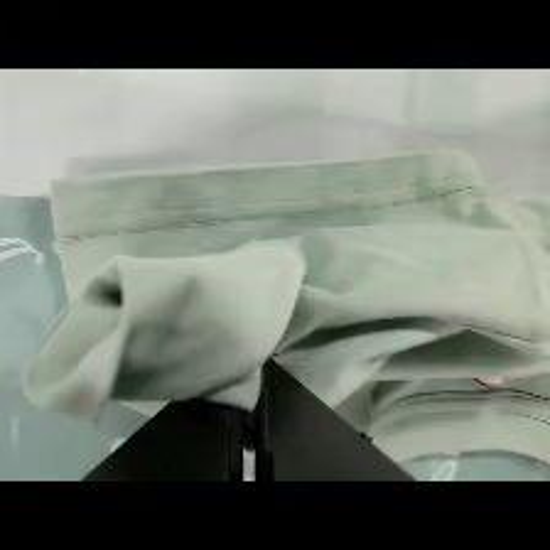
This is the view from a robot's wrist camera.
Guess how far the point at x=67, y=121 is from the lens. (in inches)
around 7.7 in
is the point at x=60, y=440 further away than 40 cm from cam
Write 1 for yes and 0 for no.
0
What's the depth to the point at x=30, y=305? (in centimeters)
around 19.6 cm
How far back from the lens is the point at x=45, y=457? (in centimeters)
around 20.6 cm
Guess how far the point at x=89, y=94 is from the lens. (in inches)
around 7.8 in
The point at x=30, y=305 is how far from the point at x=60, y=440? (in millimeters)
around 50 mm
